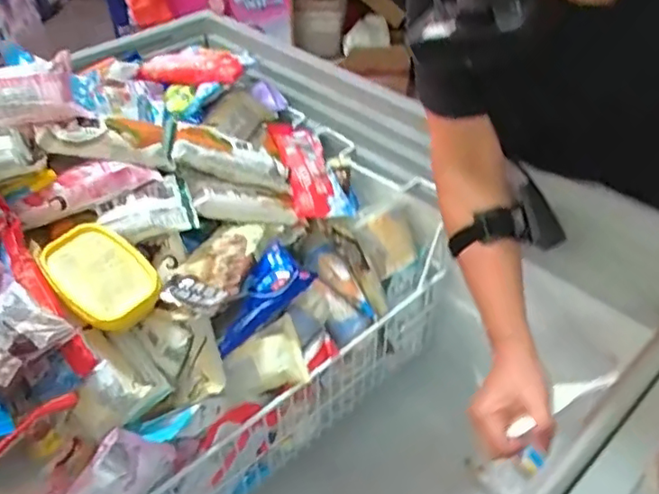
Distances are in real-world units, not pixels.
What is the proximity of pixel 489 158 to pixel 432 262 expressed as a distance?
173mm

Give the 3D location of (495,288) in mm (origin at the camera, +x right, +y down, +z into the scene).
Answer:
(167, 41, 608)

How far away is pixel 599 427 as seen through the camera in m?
0.457

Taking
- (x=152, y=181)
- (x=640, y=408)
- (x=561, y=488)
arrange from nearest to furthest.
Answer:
(x=561, y=488), (x=640, y=408), (x=152, y=181)

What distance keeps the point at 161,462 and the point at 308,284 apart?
24.0 centimetres

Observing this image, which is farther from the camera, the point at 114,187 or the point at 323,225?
the point at 323,225

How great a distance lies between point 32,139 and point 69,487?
0.365 metres

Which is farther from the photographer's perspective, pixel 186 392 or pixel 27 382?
pixel 186 392

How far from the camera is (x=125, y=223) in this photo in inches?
26.72

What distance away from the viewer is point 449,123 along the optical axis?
61.1 centimetres

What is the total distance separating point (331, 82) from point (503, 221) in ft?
1.837

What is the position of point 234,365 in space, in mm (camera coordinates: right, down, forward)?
(-104, 131, 667)

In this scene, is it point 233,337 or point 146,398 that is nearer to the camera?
point 146,398

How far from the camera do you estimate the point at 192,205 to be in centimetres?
68.2

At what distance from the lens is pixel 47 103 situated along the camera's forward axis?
0.648 meters

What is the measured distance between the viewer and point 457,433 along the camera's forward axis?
36.86 inches

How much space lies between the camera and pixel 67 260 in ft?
2.015

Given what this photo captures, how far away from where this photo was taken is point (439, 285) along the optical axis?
0.806 meters

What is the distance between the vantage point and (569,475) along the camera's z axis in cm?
43.1

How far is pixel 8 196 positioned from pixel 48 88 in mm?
121

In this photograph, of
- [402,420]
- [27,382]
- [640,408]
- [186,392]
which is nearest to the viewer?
[640,408]

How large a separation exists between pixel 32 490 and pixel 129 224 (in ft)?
0.949

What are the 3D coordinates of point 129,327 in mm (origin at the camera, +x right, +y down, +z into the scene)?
(-195, 79, 590)
